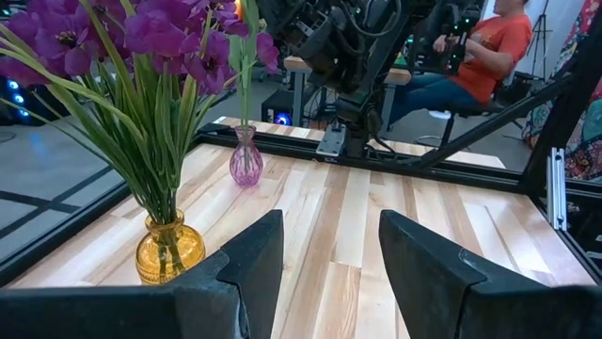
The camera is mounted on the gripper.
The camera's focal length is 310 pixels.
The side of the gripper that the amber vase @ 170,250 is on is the left.
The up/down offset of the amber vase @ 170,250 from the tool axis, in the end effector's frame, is 112 millimeters down.
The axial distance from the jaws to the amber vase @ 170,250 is 147 millimeters.
